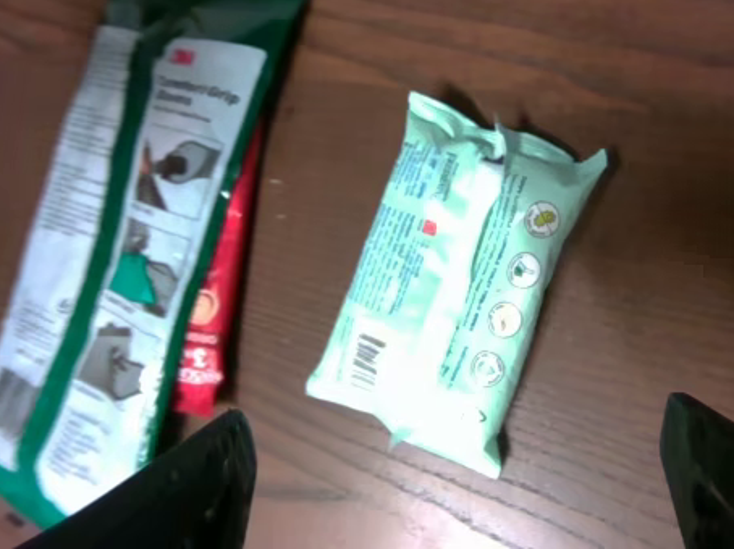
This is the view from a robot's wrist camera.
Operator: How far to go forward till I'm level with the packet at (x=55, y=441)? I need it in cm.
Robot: 12.3 centimetres
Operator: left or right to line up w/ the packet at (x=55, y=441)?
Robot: left
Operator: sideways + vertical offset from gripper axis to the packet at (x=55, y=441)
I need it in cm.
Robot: left 19.4 centimetres, down 12.0 centimetres
